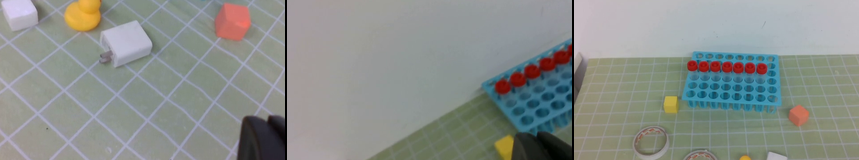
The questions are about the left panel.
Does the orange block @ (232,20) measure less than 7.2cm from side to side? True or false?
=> true
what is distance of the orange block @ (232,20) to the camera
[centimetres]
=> 46.4cm
